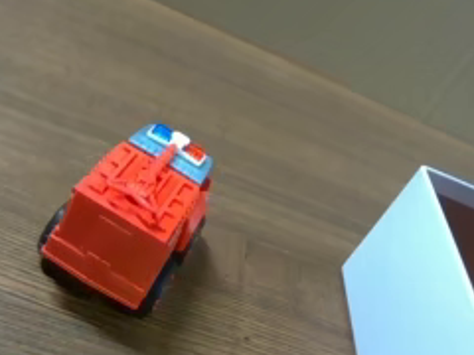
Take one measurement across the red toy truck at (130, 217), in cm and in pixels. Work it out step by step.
Real size ≈ 8.5 cm
Endpoints: (86, 286), (184, 135)
Size in the image = √((184 - 86)² + (286 - 135)²) = 180 px
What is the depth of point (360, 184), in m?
0.508
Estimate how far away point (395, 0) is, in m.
0.598
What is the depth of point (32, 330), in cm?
28.0
